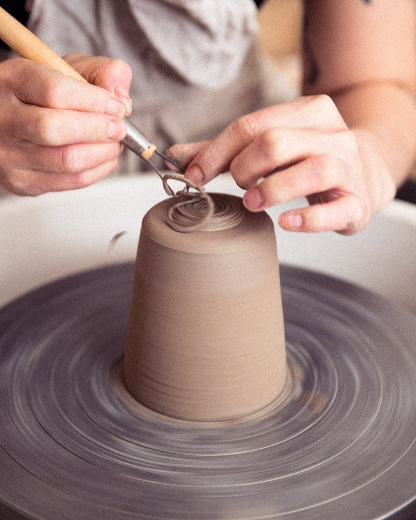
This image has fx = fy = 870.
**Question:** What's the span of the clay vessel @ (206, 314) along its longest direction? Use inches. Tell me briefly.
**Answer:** The estimate for the length of the clay vessel @ (206, 314) is 4.5 inches.

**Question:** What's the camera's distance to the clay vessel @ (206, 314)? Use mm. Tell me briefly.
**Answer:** The clay vessel @ (206, 314) sits 434 millimetres from the camera.

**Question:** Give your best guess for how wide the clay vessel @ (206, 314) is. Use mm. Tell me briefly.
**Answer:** Side to side, the width of the clay vessel @ (206, 314) is about 77 millimetres.

